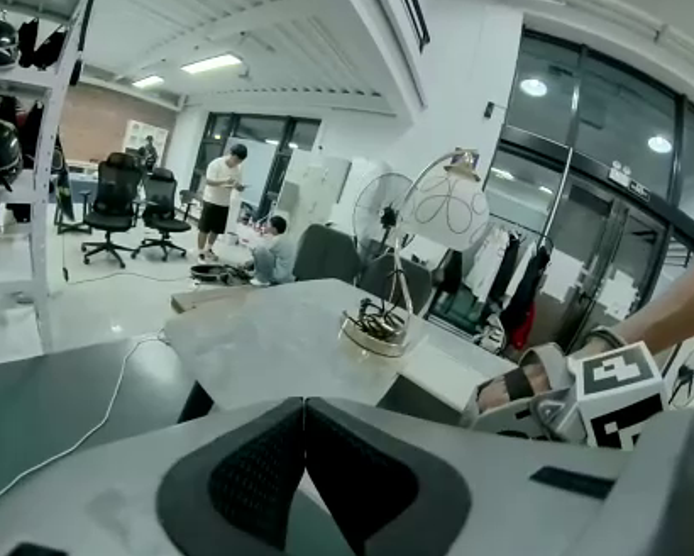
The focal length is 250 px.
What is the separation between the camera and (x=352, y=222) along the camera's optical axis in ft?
9.740

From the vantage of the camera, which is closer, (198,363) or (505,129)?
(198,363)

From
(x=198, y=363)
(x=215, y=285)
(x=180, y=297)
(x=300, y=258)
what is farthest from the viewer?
(x=215, y=285)

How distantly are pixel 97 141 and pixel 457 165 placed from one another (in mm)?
6205

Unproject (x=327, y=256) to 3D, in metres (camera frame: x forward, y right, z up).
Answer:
(1.590, -0.119, 0.132)

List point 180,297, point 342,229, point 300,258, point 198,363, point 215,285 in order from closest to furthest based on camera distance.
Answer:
point 198,363 → point 300,258 → point 180,297 → point 215,285 → point 342,229

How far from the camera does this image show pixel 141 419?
72.0cm

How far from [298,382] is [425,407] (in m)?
0.167

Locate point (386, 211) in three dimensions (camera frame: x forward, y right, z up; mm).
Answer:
(2371, 378, 619)

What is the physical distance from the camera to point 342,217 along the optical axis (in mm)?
3143

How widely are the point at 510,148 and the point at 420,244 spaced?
67.80 inches

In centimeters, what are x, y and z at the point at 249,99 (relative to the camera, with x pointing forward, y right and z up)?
(385.9, -165.3, 328.7)

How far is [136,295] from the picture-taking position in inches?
69.10

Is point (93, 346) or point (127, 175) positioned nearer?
point (93, 346)

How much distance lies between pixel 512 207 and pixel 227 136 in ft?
16.187

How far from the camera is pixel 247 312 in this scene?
1.431 ft

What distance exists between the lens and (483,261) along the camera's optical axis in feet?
9.298

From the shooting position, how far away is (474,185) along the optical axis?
0.388m

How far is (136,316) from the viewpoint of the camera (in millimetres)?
1543

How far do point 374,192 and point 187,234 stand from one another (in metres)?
3.100

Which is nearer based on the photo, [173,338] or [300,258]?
[173,338]

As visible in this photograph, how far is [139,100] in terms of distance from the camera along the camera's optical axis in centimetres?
351.5

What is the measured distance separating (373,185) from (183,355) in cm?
306.1
